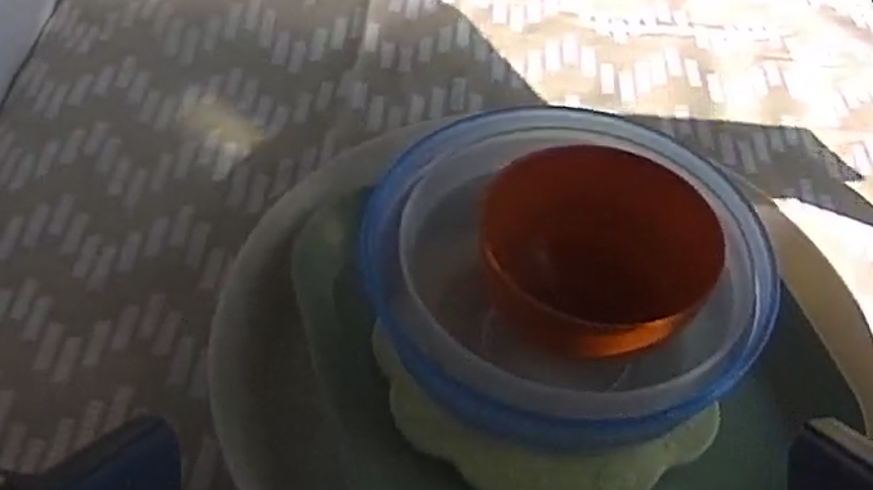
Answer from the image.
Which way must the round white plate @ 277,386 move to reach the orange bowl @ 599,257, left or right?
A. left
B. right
B
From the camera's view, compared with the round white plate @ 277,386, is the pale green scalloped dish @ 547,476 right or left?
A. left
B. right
B
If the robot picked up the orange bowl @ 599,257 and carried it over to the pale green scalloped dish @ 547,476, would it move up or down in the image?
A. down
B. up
A
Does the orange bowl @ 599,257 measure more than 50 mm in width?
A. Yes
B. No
A
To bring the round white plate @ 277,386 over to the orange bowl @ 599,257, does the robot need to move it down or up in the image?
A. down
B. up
B
